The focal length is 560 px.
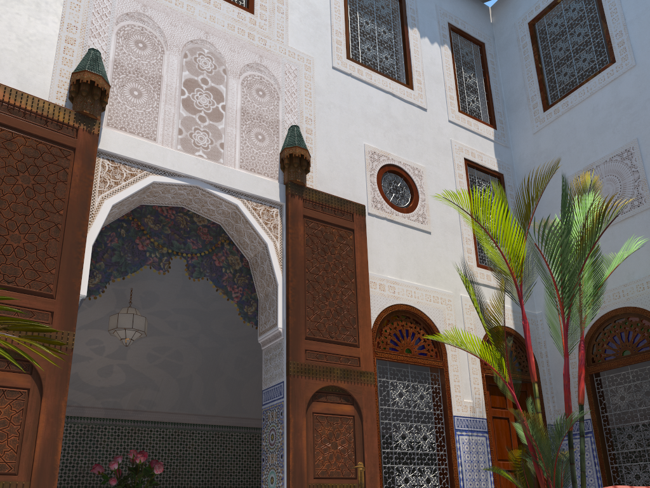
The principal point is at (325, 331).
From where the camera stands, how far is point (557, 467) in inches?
121

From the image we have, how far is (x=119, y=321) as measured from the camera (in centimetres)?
402

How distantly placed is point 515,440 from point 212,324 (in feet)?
9.85

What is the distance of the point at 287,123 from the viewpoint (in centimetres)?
359

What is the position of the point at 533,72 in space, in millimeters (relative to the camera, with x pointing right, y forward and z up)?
(1817, 4845, 2256)

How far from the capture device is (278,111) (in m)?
3.58

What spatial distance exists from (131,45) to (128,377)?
275cm

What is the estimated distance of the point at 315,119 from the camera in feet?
12.3

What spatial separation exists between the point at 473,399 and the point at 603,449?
99 cm

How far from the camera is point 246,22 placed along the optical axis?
12.0 ft

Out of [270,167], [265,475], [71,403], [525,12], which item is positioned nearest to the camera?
[265,475]

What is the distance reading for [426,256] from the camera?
3.96m

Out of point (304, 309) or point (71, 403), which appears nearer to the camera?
point (304, 309)

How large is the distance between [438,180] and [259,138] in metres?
1.53

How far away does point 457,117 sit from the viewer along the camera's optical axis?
4.62 m

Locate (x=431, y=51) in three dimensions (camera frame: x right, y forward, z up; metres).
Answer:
(0.90, 4.69, 2.36)

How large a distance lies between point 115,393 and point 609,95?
4.61 meters

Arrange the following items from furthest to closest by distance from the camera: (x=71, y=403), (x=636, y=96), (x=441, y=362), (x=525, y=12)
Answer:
1. (x=525, y=12)
2. (x=71, y=403)
3. (x=636, y=96)
4. (x=441, y=362)

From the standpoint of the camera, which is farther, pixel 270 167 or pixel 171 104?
pixel 270 167

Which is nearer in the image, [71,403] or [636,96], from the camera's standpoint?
[636,96]

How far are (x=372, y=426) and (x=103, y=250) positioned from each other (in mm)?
1784

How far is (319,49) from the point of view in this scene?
13.0 ft

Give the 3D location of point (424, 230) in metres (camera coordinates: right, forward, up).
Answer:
(0.72, 4.02, 0.73)
